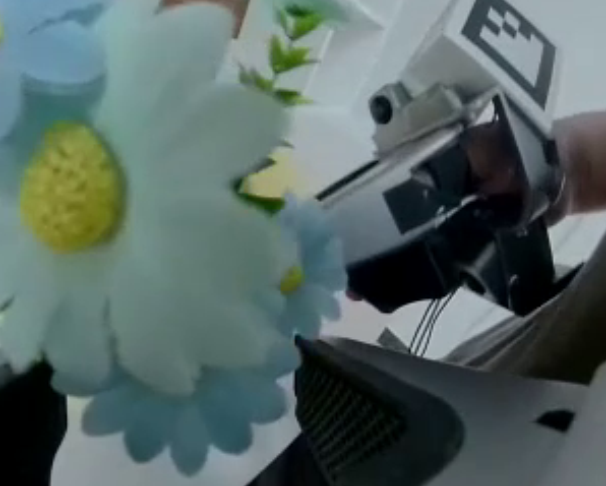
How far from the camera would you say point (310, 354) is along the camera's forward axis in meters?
0.089

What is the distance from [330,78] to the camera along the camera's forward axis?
824mm

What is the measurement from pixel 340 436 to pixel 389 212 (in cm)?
8.4

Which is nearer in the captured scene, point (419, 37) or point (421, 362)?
point (421, 362)

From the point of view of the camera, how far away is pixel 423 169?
13.5 centimetres

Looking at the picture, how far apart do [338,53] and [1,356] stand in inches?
36.87

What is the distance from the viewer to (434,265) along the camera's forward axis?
199mm

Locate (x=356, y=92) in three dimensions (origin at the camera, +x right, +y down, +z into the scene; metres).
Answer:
(0.173, -0.416, 0.847)

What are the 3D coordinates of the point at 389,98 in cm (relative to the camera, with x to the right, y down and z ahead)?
(5.5, -8.1, 17.6)

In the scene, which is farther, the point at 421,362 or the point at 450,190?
the point at 450,190

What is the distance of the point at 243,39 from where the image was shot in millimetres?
646

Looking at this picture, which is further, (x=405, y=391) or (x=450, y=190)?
(x=450, y=190)

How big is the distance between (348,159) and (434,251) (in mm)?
430

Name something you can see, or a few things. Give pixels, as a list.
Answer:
- daisies (80, 190)

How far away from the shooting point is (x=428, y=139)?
0.455 ft

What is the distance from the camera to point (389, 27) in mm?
735

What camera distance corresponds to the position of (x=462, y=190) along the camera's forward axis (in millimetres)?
142
